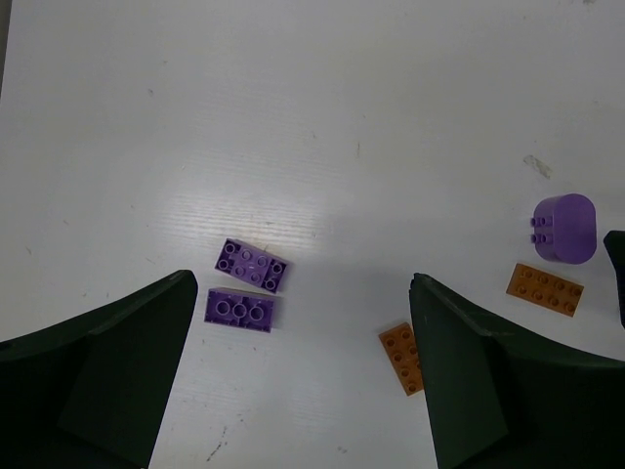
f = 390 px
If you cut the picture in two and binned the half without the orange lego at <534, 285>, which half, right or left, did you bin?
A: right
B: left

B

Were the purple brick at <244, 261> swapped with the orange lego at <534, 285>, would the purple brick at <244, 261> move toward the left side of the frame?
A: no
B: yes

A

